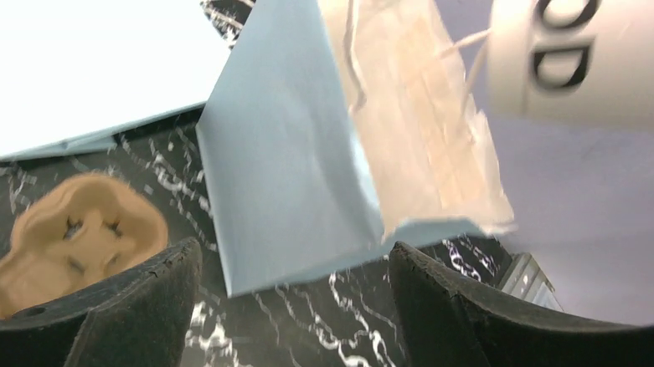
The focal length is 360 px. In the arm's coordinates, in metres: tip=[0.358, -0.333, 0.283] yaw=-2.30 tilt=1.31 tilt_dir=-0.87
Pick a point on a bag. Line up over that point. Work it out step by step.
Bag: at (349, 155)
Spot straight below the gripper: (169, 309)
Offset right in the picture ≈ 0.045 m
Offset up in the picture ≈ 0.065 m
Picture right, in the arm's axes = (cos(yaw), sin(yaw)) = (cos(-2.30), sin(-2.30)) = (-0.666, -0.746)
Picture up, in the arm's axes = (-sin(yaw), cos(yaw)) = (0.746, -0.666)
Move = offset right × picture right + offset up × picture up = 0.045 × (-0.666, -0.746) + 0.065 × (0.746, -0.666) = (0.019, -0.077) m
Target = tip + move = (0.358, -0.333) + (0.019, -0.077) = (0.377, -0.410) m
Length of the move = √(0.019² + (-0.077)²) = 0.079 m
Lined up before moving (within 0.02 m)? 0.079 ≥ 0.02, so no
